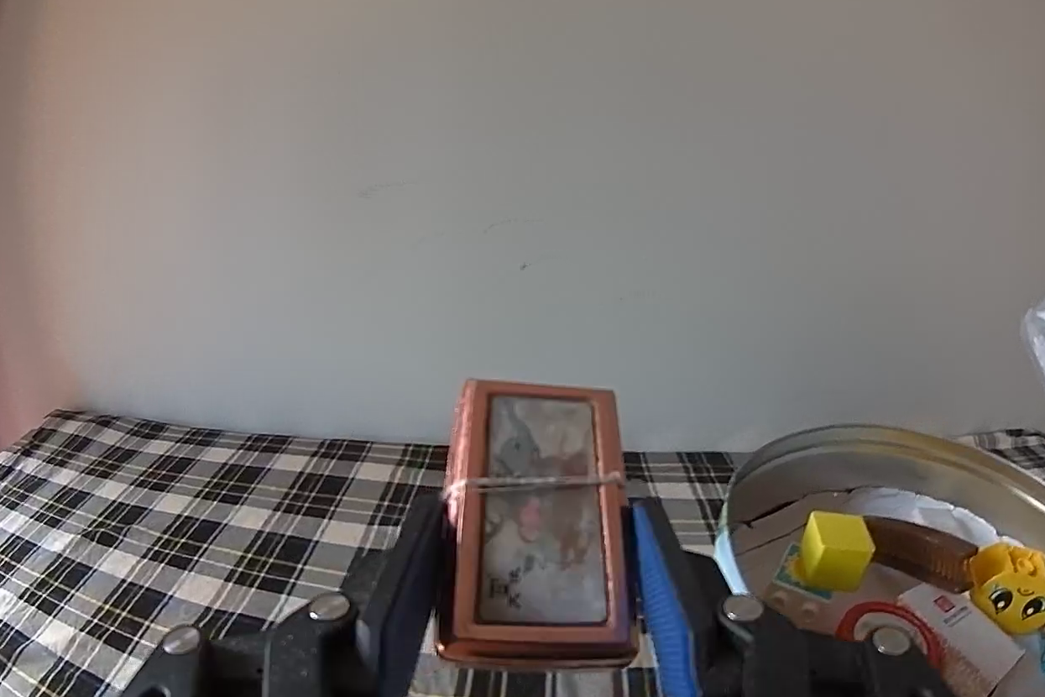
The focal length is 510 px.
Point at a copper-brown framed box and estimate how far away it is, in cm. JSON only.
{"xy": [535, 521], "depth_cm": 10.7}
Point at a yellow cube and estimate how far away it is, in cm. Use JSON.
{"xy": [837, 550], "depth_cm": 18.4}
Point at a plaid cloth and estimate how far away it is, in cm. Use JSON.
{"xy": [133, 521], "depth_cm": 25.5}
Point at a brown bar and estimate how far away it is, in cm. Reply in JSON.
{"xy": [922, 546], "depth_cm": 21.5}
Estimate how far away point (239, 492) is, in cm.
30.4
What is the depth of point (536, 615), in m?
0.094
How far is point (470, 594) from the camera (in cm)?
9.6
